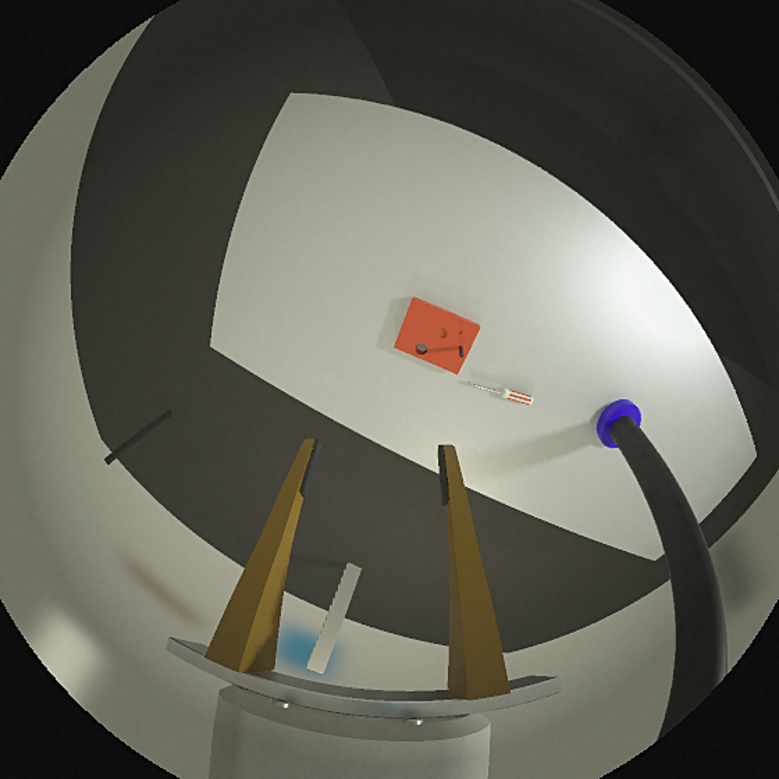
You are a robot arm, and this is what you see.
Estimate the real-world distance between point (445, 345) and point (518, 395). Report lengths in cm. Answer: 13.3
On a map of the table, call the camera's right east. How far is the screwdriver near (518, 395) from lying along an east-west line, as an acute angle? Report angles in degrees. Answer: 11
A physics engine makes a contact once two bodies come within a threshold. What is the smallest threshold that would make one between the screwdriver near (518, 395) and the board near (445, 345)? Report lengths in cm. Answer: 2.2
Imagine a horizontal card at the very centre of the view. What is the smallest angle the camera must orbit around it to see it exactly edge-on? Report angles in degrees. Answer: 61
